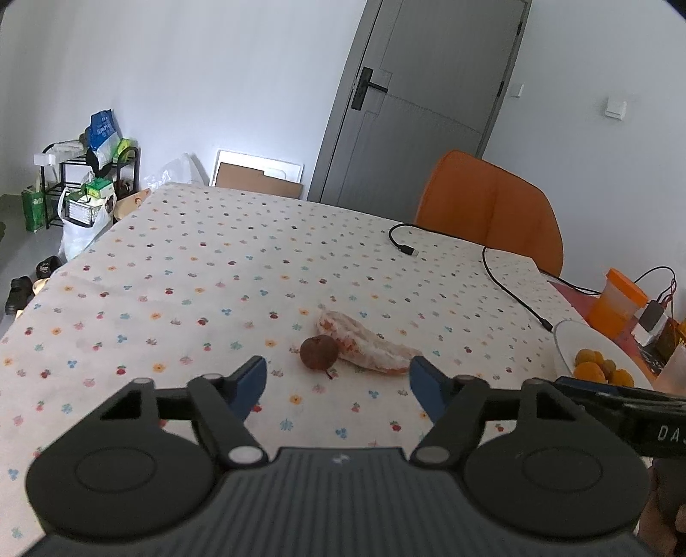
Question: For my lab report, what is the width of the small brown round fruit located at 317,352? A rough figure will do. Don't use digits.
Answer: One inch

Question: The small brown round fruit located at 317,352 to the white plate located at 573,335, how far? A rough figure will do. Don't use digits.
Answer: Twelve inches

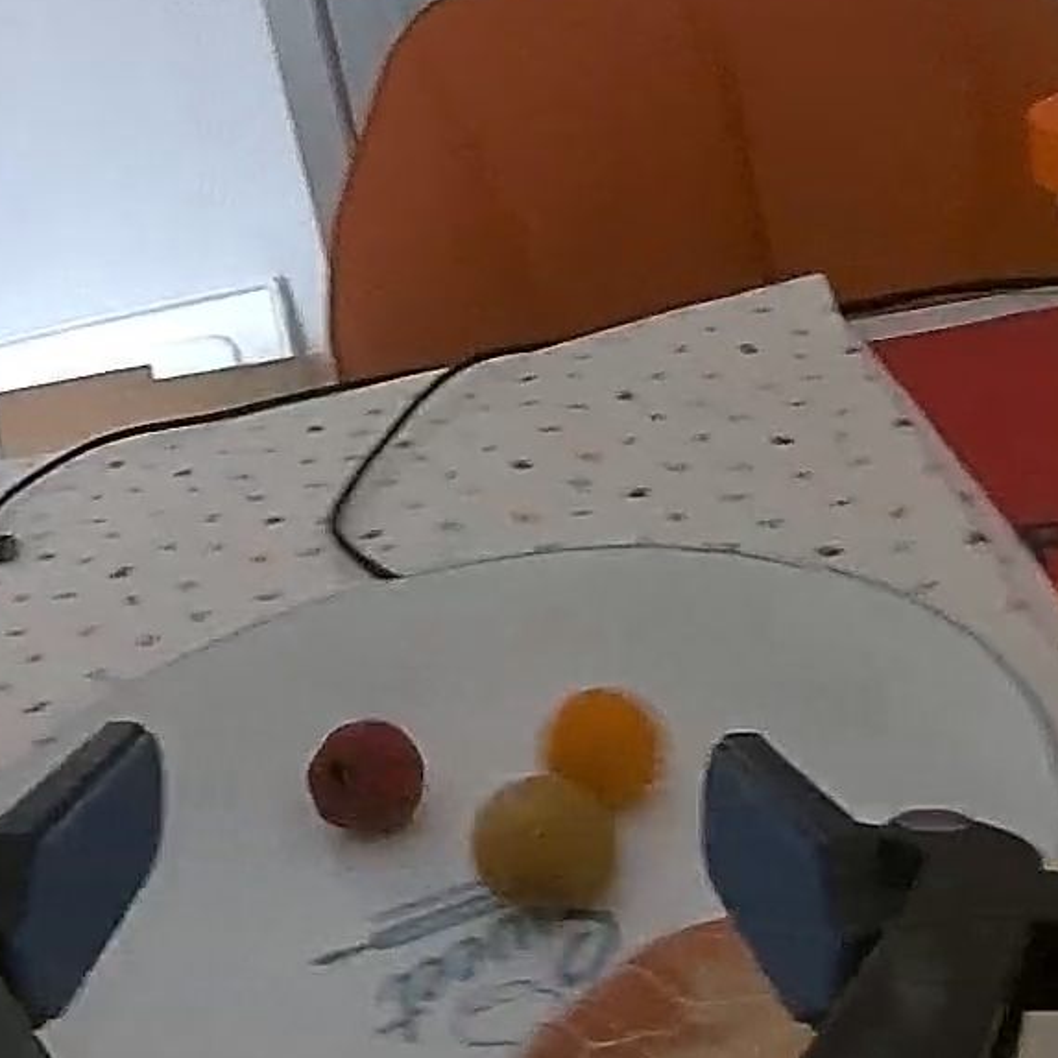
Question: For my lab report, what is the width of the red fruit located at 370,774? A rough figure will do. Don't use digits.
Answer: One inch

Question: The red fruit located at 370,774 to the small orange fruit located at 606,741, how far? A rough figure will do. Don't use digits.
Answer: Two inches

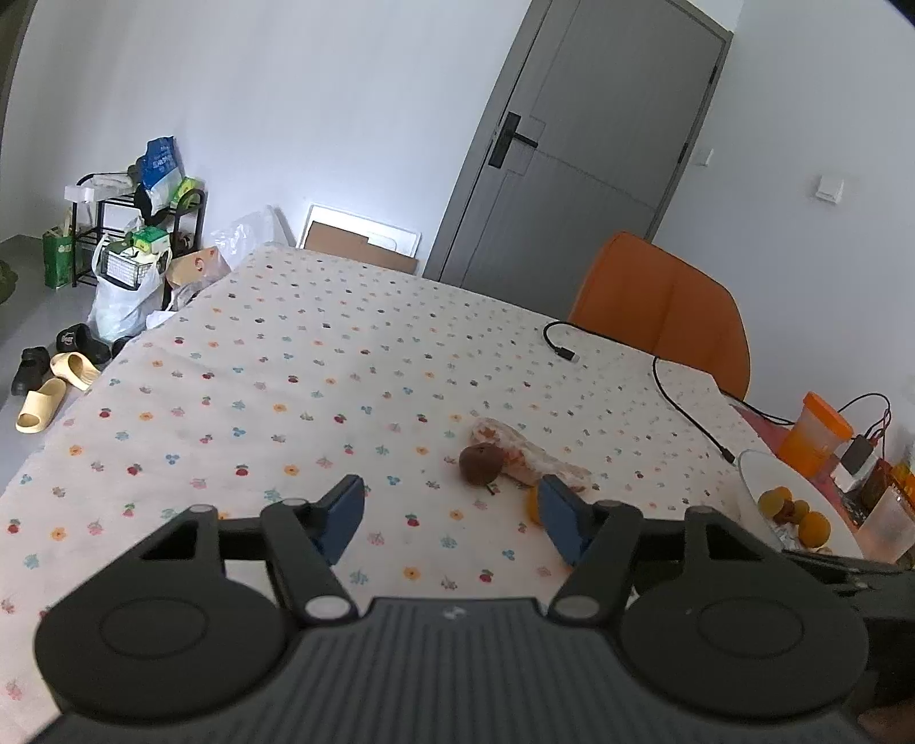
Question: For my lab report, what is the width of the brown fruit located at 481,460? A rough figure will do. Don't use digits.
Answer: One inch

Question: The orange-lidded jar located at 808,453 to the brown fruit located at 481,460, how far? A rough figure will do. Don't use digits.
Answer: Twenty-one inches

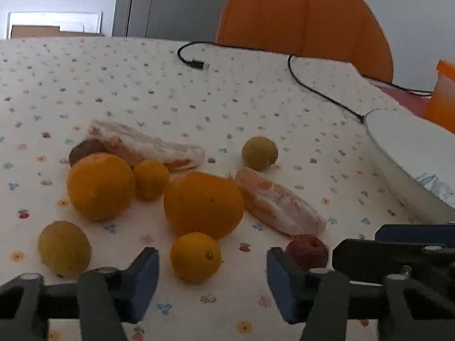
Question: The dark fruit located at 307,249 to the yellow-green fruit located at 64,247, how far? A rough figure will do. Don't use digits.
Answer: Five inches

